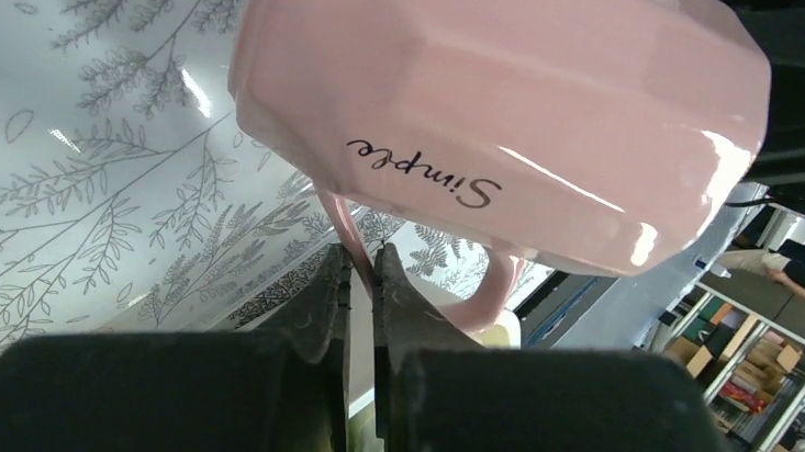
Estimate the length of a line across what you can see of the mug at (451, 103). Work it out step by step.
Actual size ≈ 11.0 cm
Opposite edges: (246, 15), (713, 216)
Size in pixels = √((713 - 246)² + (216 - 15)²) = 508 px
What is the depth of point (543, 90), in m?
0.090
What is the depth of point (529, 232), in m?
0.106
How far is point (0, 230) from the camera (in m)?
0.148
